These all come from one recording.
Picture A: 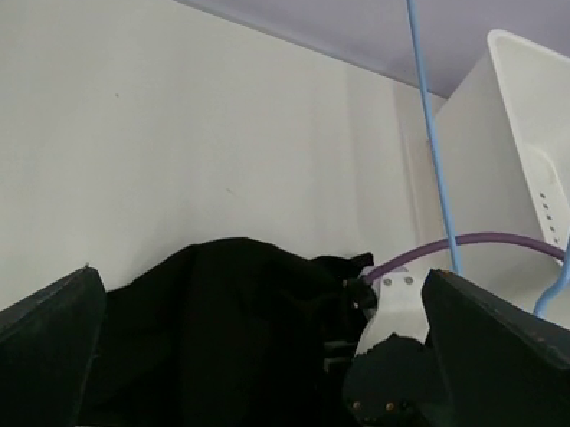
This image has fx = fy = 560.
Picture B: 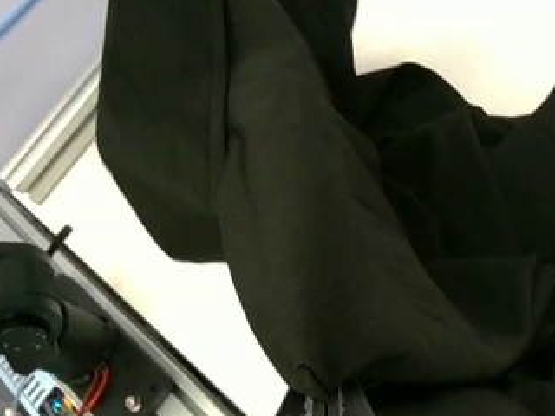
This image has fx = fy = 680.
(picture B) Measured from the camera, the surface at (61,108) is 30.7 inches away.
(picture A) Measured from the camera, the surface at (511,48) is 27.9 inches away.
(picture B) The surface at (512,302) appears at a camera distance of 17.1 inches.
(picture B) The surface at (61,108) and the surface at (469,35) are 17.3 inches apart.
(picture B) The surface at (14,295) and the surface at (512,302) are 14.1 inches apart.
